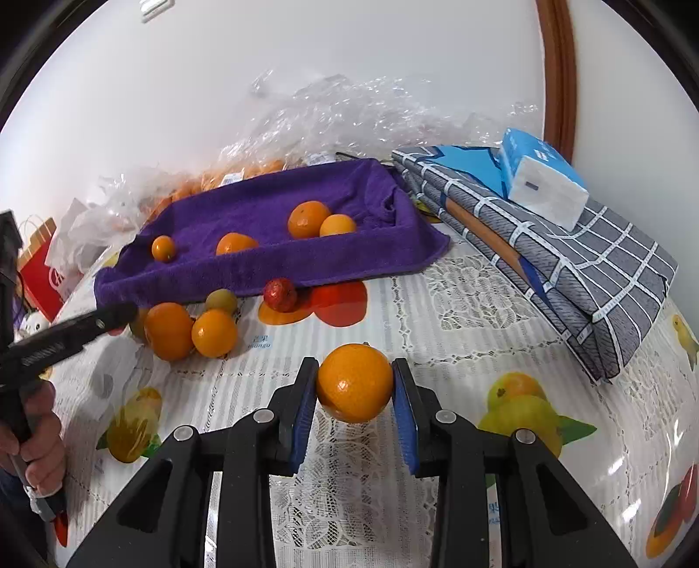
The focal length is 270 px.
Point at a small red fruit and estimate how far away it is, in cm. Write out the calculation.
Position in the image: (280, 296)
Edges: (280, 278), (280, 311)
Apparent size = 311 - 278 = 33 px
True size ≈ 2.4 cm
Distance from the camera = focal length * true size / apparent size = 270 * 2.4 / 33 = 19.6 cm
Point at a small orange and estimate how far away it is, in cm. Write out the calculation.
Position in the image: (355, 377)
Edges: (316, 383), (392, 383)
Apparent size = 392 - 316 = 76 px
True size ≈ 3.1 cm
Distance from the camera = focal length * true size / apparent size = 270 * 3.1 / 76 = 11.0 cm
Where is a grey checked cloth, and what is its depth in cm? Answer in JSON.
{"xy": [586, 278], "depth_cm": 13.2}
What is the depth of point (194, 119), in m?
0.386
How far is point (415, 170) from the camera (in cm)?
26.8
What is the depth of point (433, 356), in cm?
15.3
